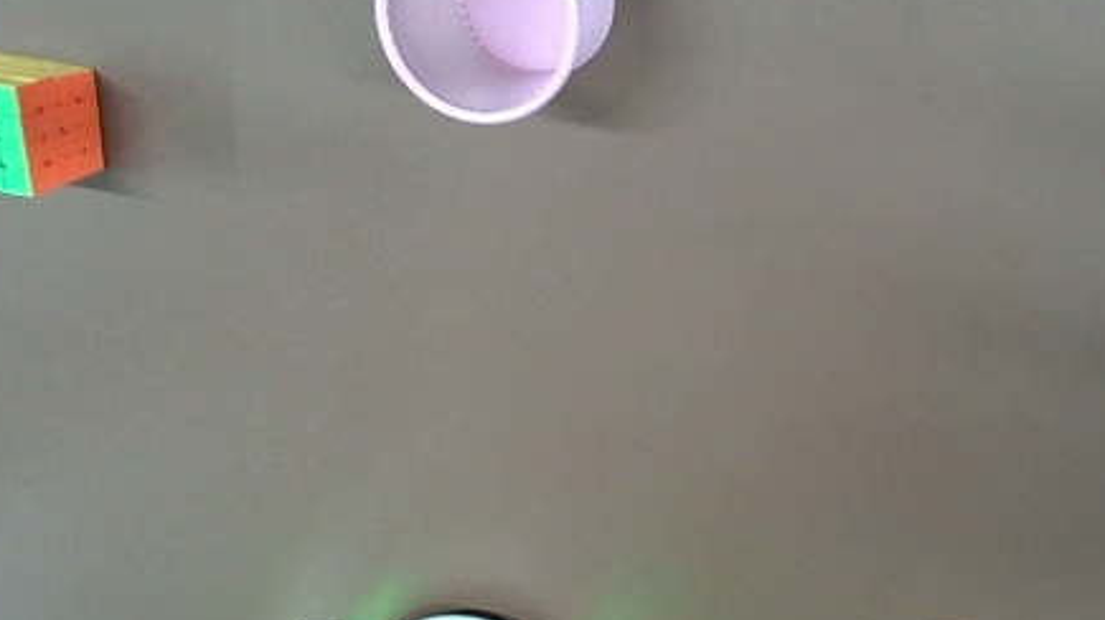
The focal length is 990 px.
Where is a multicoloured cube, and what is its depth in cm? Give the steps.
Pixel: (8, 120)
Edge pixels: (0, 55), (13, 194)
Apparent size = √((13 - 0)² + (194 - 55)²) = 140 px
Real size ≈ 7.9 cm
Depth = focal length × real size / apparent size = 990 × 7.9 / 140 = 55.9 cm
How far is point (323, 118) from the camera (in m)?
0.548
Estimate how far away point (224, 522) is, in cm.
67.4
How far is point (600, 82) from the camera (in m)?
0.520
